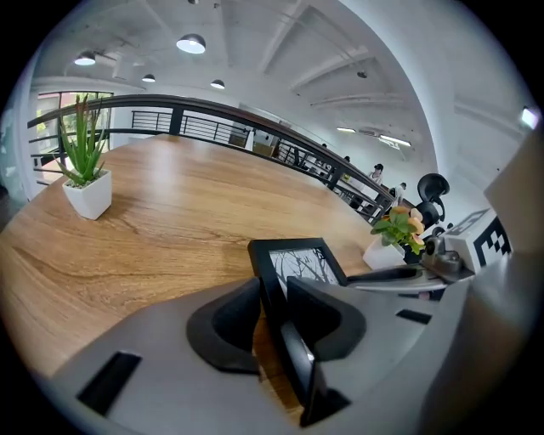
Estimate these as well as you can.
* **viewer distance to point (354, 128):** 167.8in.
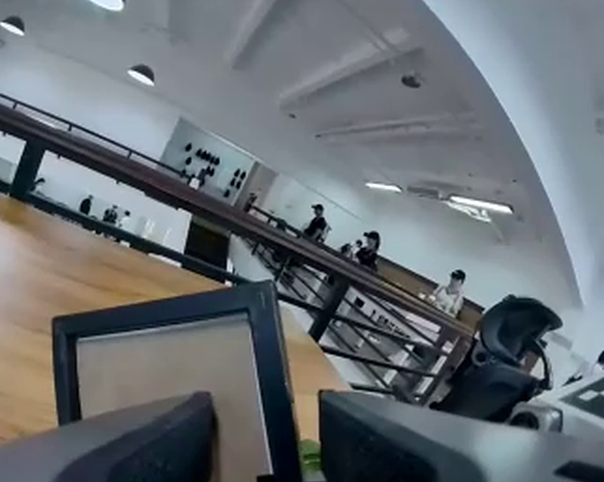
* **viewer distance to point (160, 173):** 31.7in.
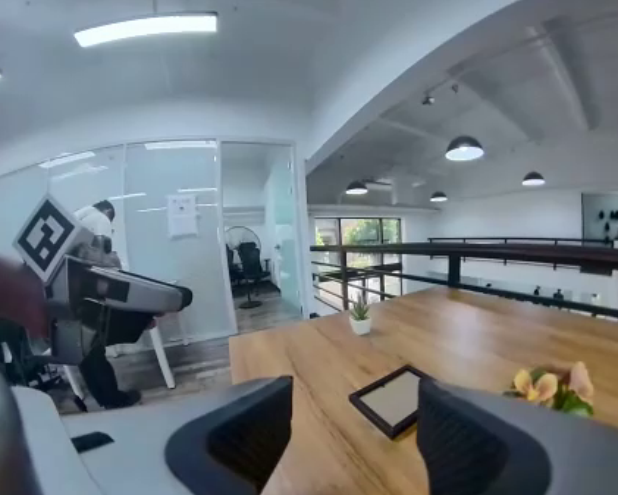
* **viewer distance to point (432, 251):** 46.1in.
